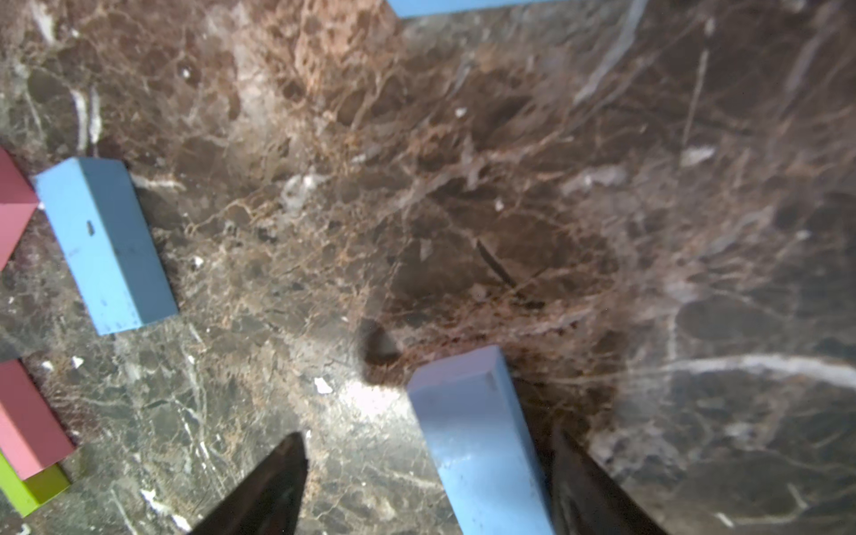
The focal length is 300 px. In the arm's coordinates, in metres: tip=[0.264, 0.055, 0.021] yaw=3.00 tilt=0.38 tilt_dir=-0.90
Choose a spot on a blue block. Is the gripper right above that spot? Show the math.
Blue block: pixel (84, 190)
Going straight down, the gripper lands at: (434, 422)
Offset right in the image: about -0.123 m
Offset up in the image: about 0.074 m
Image right, in the arm's axes = (cos(yaw), sin(yaw)) = (cos(3.00), sin(3.00)) = (-0.990, 0.141)
Image up, in the arm's axes = (-sin(yaw), cos(yaw)) = (-0.141, -0.990)
Move = offset right * image right + offset up * image up = -0.123 * (-0.990, 0.141) + 0.074 * (-0.141, -0.990) = (0.111, -0.091) m
Target = tip + move = (0.264, 0.055) + (0.111, -0.091) = (0.375, -0.036) m
Distance to move = sqrt(0.111^2 + (-0.091)^2) = 0.144 m
Lined up (within 0.02 m)? 0.144 >= 0.02, so no
